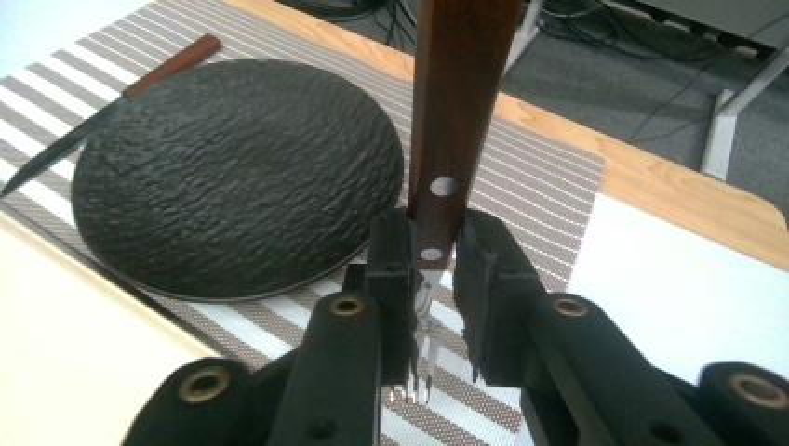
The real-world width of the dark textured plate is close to 20.2 centimeters.
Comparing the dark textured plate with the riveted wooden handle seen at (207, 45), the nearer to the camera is the dark textured plate.
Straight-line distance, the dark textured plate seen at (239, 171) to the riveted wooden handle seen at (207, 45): 15.4 centimeters.
